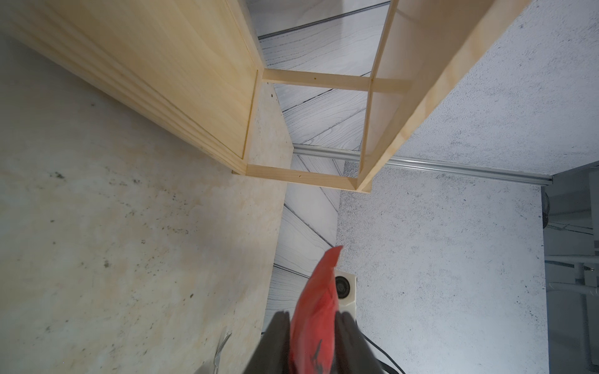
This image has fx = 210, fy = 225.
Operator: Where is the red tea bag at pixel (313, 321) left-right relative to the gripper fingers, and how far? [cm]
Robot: 0.2 to the right
